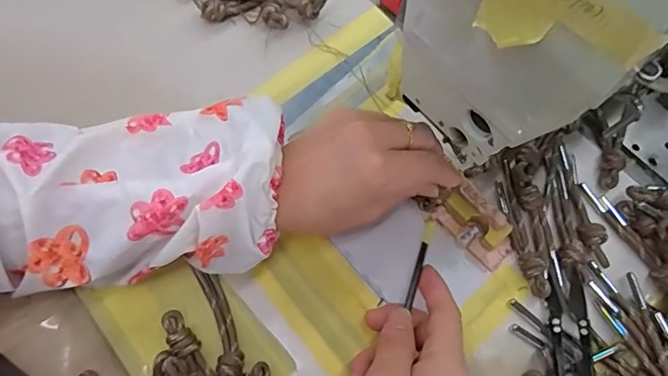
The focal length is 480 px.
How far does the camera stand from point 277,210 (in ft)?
0.902

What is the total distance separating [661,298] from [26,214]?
38.2 cm

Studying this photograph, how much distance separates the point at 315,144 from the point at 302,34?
0.500 feet

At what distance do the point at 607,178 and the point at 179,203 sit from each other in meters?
0.288

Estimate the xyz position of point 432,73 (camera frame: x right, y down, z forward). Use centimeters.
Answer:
(4.9, -5.7, 23.8)

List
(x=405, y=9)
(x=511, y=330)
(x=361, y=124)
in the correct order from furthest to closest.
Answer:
(x=511, y=330)
(x=361, y=124)
(x=405, y=9)

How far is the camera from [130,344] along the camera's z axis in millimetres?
299

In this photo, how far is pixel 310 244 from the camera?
32.0 centimetres

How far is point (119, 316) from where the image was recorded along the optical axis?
30.3 cm

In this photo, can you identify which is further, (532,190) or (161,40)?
(161,40)

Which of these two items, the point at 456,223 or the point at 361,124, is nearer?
the point at 361,124

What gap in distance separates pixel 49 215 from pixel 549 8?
0.252 m

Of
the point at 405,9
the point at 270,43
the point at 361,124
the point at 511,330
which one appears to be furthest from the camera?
the point at 270,43

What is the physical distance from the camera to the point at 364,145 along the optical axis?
25.8cm

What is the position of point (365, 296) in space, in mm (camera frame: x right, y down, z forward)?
(21, 70, 311)

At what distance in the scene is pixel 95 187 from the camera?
0.265 meters

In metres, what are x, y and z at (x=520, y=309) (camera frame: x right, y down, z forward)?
(0.119, 0.078, 0.308)

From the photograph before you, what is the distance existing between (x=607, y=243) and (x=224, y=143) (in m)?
0.259

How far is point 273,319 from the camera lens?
30.5 cm

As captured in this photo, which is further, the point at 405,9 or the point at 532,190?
the point at 532,190

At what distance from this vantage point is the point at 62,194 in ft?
0.846

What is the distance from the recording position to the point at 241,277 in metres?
0.310

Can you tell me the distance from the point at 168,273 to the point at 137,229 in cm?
6.2
